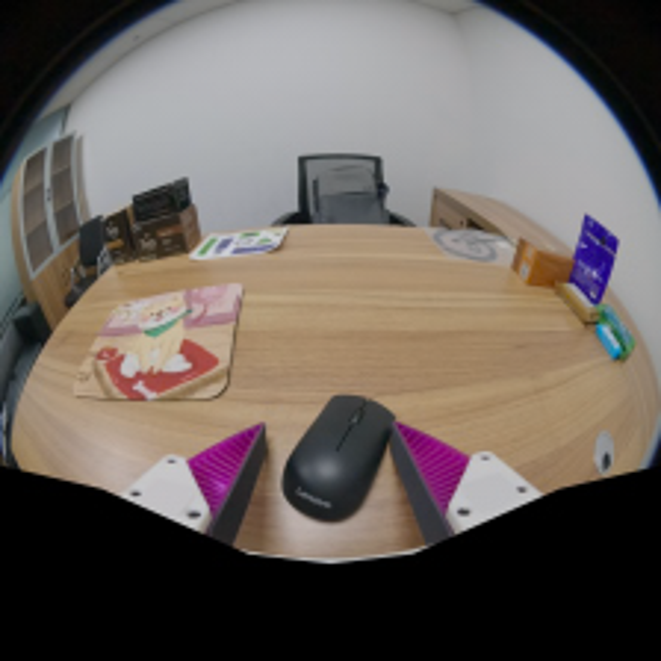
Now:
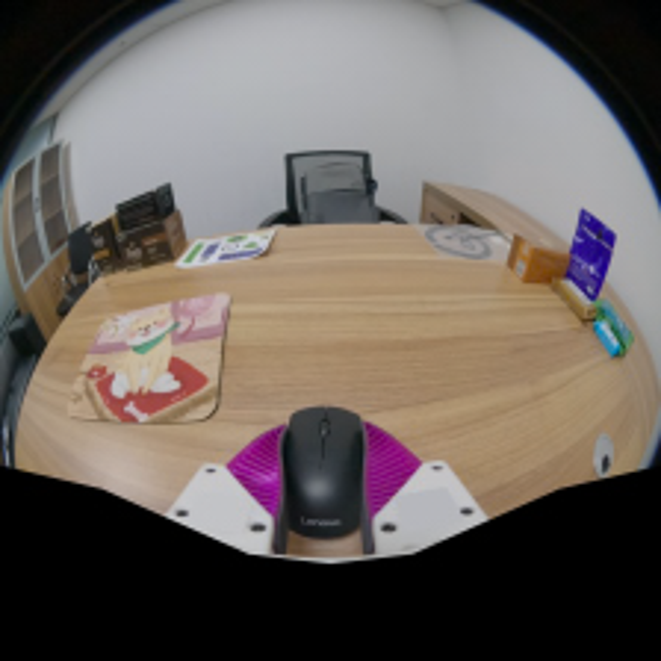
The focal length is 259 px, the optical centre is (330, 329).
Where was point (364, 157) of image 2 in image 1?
[376, 162]
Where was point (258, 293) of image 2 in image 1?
[270, 284]
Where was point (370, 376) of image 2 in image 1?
[376, 362]
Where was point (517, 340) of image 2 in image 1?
[520, 337]
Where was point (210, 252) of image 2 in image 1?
[224, 246]
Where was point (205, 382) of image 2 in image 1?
[216, 363]
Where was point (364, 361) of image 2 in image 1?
[371, 349]
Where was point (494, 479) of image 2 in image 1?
hidden
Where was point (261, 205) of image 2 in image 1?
[271, 205]
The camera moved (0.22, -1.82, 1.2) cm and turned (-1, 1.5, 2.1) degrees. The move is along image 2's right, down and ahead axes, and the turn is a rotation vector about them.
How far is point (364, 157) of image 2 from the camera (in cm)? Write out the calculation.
Match in image 1: (376, 162)
Lens distortion: too large to triangulate
Depth by eye ≈ 105.9 cm
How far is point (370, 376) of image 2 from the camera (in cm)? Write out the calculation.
Match in image 1: (376, 362)
Lens distortion: small
With the camera's turn undone = (376, 362) rotated by (1, -1.5, -2.1) degrees = (370, 356)
Shift in y = 356 − 376 = -20 px
Pixels from centre = 356 − 329 = 27 px
Depth = (focal length × move down − pixels from centre × move ahead) / shift = (259 × (-1.82) − 27 × 1.2) / (-20) = (-471.38 − 32.4) / (-20) = -503.78 / (-20) = 25.2 cm
